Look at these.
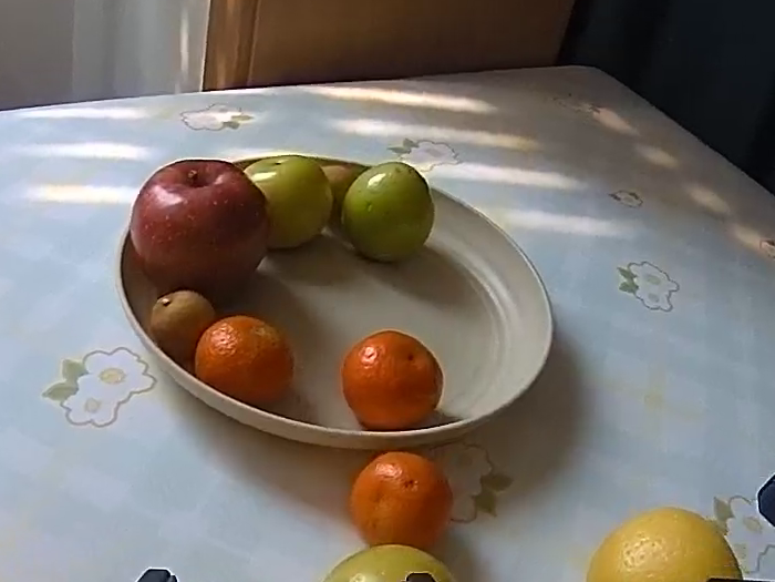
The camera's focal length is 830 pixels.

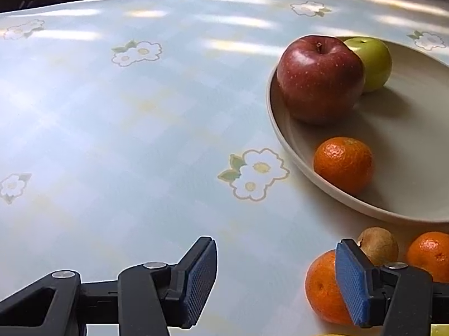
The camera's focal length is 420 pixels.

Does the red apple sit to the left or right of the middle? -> right
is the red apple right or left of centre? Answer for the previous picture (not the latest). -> left
